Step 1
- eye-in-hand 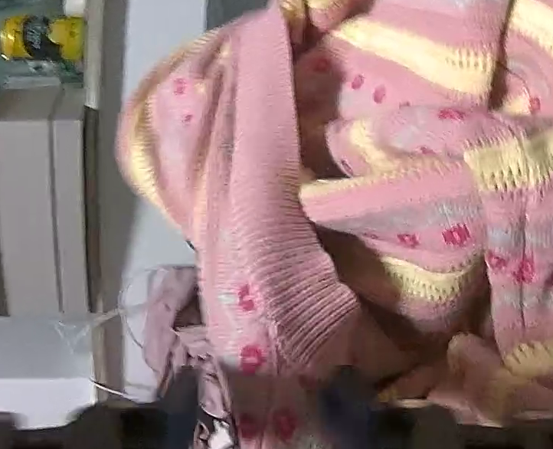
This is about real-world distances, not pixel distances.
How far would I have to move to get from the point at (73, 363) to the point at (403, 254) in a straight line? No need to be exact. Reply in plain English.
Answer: Taking depth into account, the point at (73, 363) and the point at (403, 254) are 77 centimetres apart.
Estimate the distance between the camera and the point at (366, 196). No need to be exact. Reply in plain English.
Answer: The image puts the point at (366, 196) at a depth of 15 centimetres.
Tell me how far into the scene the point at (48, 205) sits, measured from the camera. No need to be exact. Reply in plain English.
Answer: The distance between the lens and the point at (48, 205) is 66 centimetres.
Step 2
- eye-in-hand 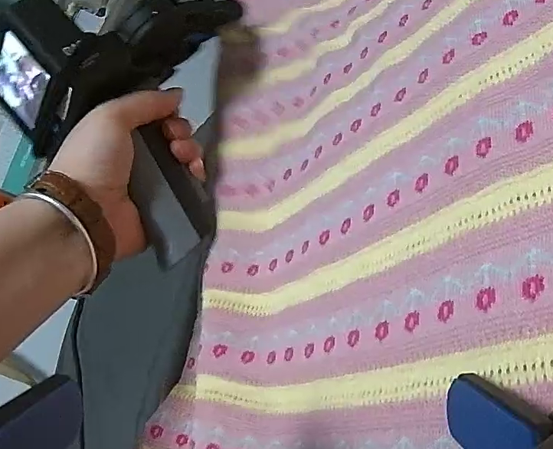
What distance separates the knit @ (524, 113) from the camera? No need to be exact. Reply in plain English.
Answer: The knit @ (524, 113) is at a depth of 16 centimetres.
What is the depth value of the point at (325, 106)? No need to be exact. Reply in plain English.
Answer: In camera coordinates, the point at (325, 106) has a depth of 30 centimetres.
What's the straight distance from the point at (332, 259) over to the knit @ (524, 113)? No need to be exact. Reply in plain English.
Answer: The straight-line distance between the point at (332, 259) and the knit @ (524, 113) is 10 centimetres.
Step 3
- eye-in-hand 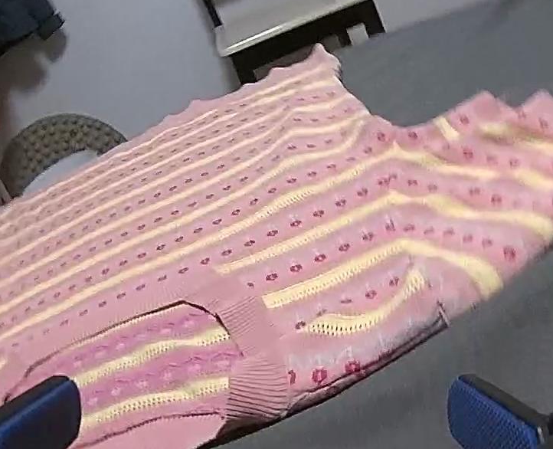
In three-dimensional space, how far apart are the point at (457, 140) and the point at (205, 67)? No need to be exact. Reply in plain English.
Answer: A string stretched from the point at (457, 140) to the point at (205, 67) would measure 150 centimetres.
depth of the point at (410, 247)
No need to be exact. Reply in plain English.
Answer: From where the picture was taken, the point at (410, 247) is about 33 centimetres away.
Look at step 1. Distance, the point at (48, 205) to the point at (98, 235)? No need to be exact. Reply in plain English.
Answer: The direct distance between the point at (48, 205) and the point at (98, 235) works out to 9 centimetres.
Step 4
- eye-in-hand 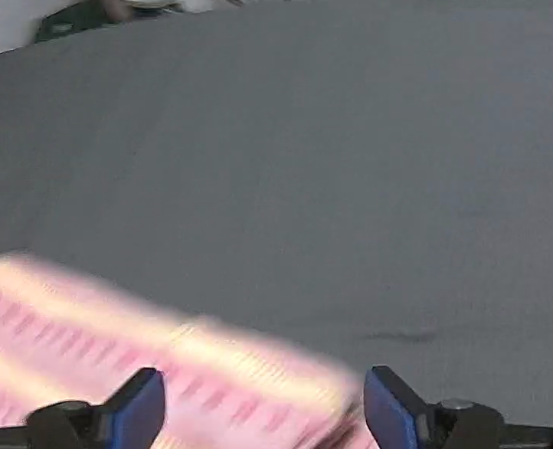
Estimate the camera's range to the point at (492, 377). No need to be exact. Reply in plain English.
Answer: The point at (492, 377) lies at roughly 27 centimetres from the camera.
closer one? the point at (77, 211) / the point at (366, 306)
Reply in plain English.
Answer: Of the two, the point at (77, 211) and the point at (366, 306), the one nearest the camera is the point at (366, 306).
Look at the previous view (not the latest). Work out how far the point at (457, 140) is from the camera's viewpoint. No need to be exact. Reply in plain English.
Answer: From the look of it, the point at (457, 140) is 42 centimetres from the camera.
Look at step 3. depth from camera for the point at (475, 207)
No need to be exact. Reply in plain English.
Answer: From where the picture was taken, the point at (475, 207) is about 35 centimetres away.
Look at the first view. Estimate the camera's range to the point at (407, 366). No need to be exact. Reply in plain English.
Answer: The point at (407, 366) has a depth from the camera of 17 centimetres.
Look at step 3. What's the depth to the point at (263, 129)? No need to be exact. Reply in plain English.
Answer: Along the camera's viewing axis, the point at (263, 129) is 57 centimetres out.
